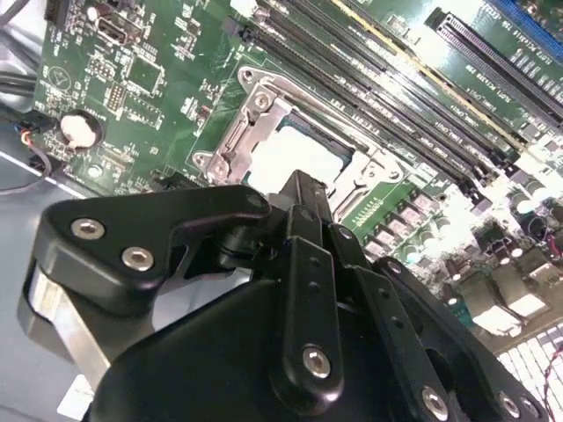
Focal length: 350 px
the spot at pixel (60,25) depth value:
17.1 centimeters.
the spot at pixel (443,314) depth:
10.4 centimeters.
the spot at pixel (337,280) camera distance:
10.7 centimeters.
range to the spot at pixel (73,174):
22.1 centimeters.
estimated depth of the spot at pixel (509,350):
20.7 centimeters.
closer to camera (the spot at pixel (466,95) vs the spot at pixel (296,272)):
The spot at pixel (296,272).
